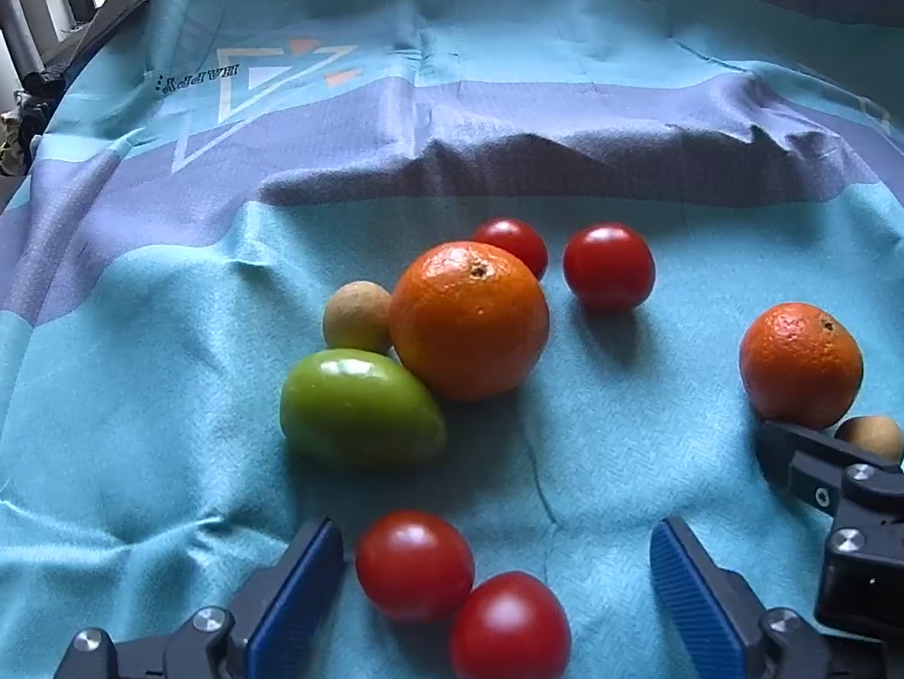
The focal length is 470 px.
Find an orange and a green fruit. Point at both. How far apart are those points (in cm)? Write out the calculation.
Orange: pixel (467, 314), depth ≈ 11.6 cm
Green fruit: pixel (356, 408), depth ≈ 11.1 cm
Difference across the image ≈ 3.5 cm
Depth difference = 11.6 - 11.1 = 0.5 cm
Distance = √(difference across the image² + depth difference²) = √(3.5² + 0.5²) = 3.5 cm
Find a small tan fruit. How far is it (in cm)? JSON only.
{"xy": [356, 311], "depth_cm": 13.4}
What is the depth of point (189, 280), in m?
0.127
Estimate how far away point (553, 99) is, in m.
0.245
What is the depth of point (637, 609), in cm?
11.0
